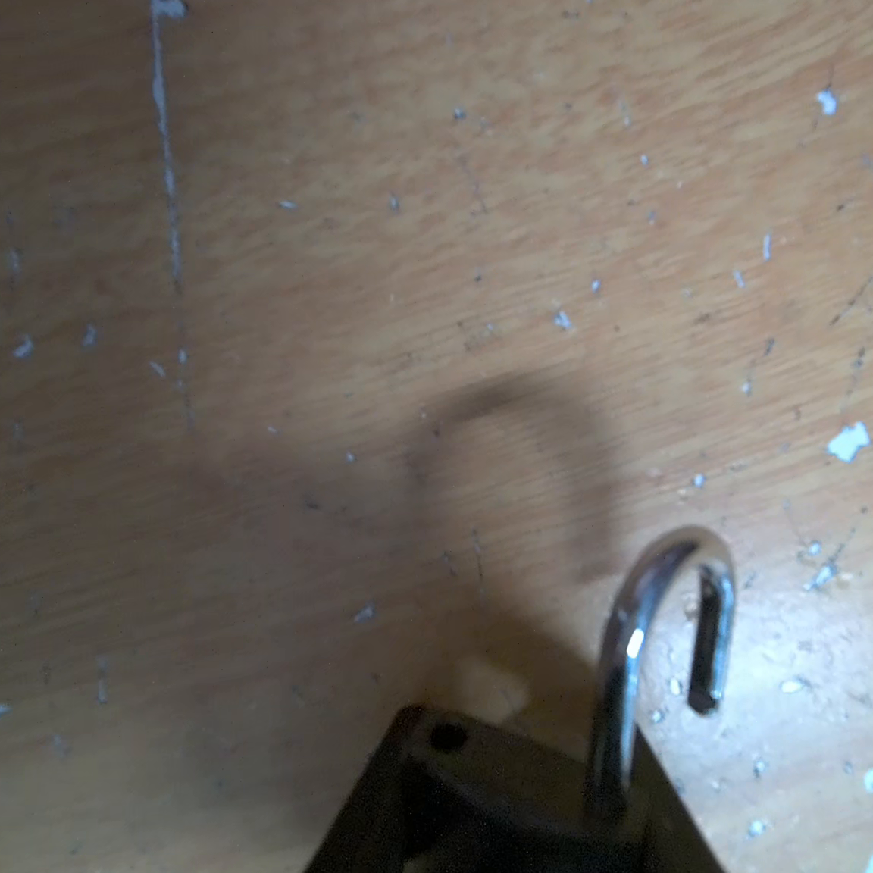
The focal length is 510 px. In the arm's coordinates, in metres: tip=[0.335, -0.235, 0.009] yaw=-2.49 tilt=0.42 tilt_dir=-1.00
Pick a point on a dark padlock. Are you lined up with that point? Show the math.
Dark padlock: at (506, 802)
Going straight down, the gripper lands at: (504, 725)
Gap right in the image ≈ -0.002 m
Gap up in the image ≈ 0.006 m, ignoring height (the point only appears below the landing spot because of the viewpoint)
Image right, in the arm's axes = (cos(yaw), sin(yaw)) = (cos(-2.49), sin(-2.49)) = (-0.795, -0.606)
Image up, in the arm's axes = (-sin(yaw), cos(yaw)) = (0.606, -0.795)
Move = gap right * image right + gap up * image up = -0.002 * (-0.795, -0.606) + 0.006 * (0.606, -0.795) = (0.005, -0.004) m
New position = tip + move = (0.335, -0.235) + (0.005, -0.004) = (0.340, -0.239) m
Length of the move = sqrt(0.005^2 + (-0.004)^2) = 0.006 m
Lined up (within 0.02 m)? 0.006 < 0.02, so yes
